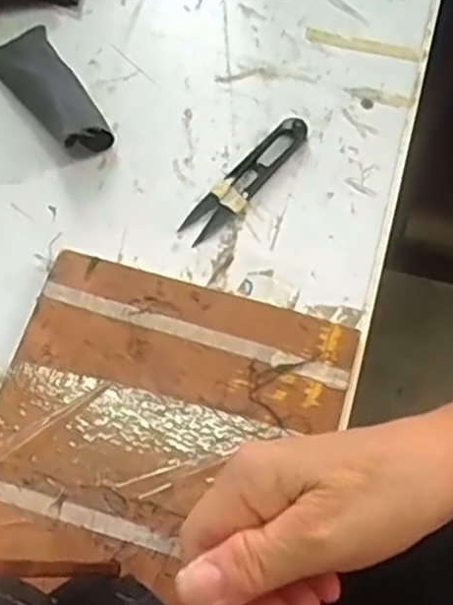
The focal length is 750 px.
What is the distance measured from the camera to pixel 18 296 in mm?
438

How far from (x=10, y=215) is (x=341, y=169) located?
203mm

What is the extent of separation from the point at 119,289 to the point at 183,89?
0.476 ft

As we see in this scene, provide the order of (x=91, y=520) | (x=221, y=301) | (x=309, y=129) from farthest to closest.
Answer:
(x=309, y=129) → (x=221, y=301) → (x=91, y=520)

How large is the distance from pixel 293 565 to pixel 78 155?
0.295 m

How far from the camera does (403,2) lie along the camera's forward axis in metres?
0.503

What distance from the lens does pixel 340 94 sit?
0.475 meters

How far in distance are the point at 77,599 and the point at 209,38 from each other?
0.346m

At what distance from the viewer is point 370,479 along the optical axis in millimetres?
262

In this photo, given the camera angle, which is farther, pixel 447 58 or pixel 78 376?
pixel 447 58

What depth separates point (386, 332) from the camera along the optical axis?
3.831ft

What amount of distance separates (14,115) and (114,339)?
0.554ft

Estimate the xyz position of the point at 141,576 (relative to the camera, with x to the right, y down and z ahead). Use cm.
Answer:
(-4.1, 13.2, 36.7)

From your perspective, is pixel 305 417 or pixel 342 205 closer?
pixel 305 417

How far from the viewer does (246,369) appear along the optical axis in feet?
1.323

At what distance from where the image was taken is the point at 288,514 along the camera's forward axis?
262 mm

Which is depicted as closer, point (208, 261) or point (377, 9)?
point (208, 261)

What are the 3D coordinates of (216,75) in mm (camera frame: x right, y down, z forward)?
(-6, -148, 484)

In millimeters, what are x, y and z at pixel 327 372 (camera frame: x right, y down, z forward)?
(54, 37, 402)

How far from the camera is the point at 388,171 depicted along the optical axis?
455 mm

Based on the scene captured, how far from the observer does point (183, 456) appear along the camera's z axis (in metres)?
0.386

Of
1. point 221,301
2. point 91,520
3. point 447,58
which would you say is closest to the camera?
point 91,520

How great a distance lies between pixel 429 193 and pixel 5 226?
2.293 feet
